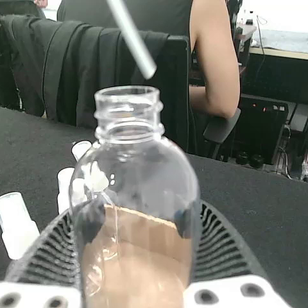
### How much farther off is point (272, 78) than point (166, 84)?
995 mm

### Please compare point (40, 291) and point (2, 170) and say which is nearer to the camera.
point (40, 291)

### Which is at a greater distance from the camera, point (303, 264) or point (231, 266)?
point (303, 264)

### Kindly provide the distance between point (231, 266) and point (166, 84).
448 mm

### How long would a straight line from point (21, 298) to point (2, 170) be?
402 mm

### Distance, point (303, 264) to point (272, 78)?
1371 mm

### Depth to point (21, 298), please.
73 mm

